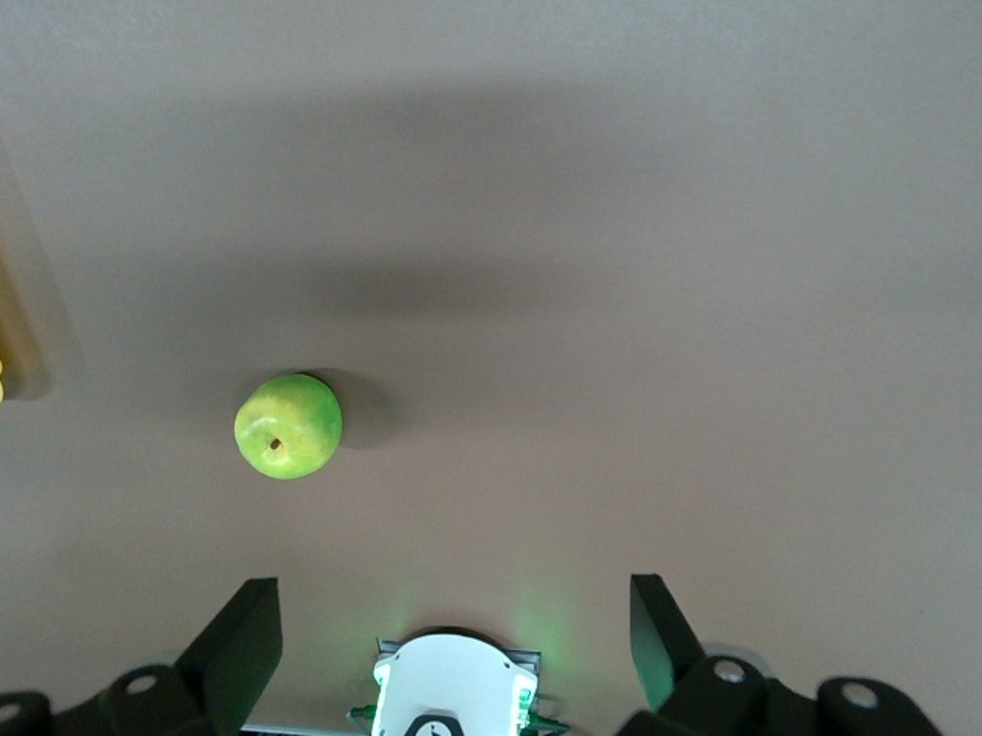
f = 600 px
The apple near (287, 425) width? (in cm)
=> 8.5
